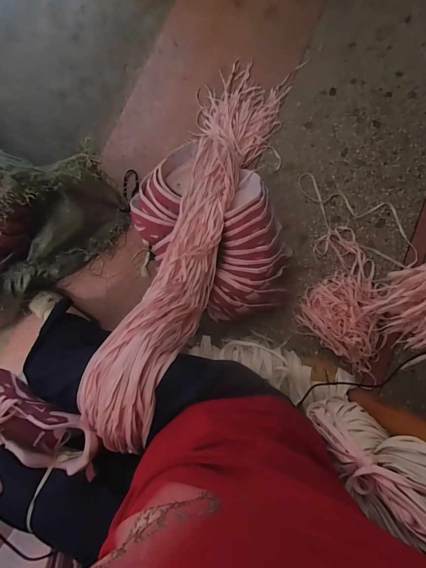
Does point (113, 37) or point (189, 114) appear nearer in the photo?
point (189, 114)

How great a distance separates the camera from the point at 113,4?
1.32 meters

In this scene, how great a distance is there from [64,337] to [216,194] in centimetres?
53.6

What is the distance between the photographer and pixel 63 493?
0.49m

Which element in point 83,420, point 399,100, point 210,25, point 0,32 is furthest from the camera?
point 0,32

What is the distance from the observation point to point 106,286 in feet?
3.20

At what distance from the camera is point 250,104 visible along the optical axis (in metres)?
1.08

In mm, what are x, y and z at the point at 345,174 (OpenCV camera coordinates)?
(438, -363, 1015)

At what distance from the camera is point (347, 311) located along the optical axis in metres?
0.86

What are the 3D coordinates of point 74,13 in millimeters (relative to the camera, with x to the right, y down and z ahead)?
(-606, -1188, 1345)

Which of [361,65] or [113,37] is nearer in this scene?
[361,65]

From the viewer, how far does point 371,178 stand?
3.314ft

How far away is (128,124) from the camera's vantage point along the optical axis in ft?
3.61

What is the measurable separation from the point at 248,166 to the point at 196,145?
0.20 m

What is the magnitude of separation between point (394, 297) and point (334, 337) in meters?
0.26

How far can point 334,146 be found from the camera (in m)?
1.04

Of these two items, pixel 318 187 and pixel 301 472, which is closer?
pixel 301 472

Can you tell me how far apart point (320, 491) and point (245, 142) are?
1.02m

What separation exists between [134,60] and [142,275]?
870 millimetres

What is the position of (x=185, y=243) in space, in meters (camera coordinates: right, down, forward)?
(-0.070, -0.103, 0.774)

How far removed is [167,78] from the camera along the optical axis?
1142 millimetres

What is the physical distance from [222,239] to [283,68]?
2.501 feet

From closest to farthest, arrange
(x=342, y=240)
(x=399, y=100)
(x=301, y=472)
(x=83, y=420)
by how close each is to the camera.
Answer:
(x=301, y=472)
(x=83, y=420)
(x=342, y=240)
(x=399, y=100)
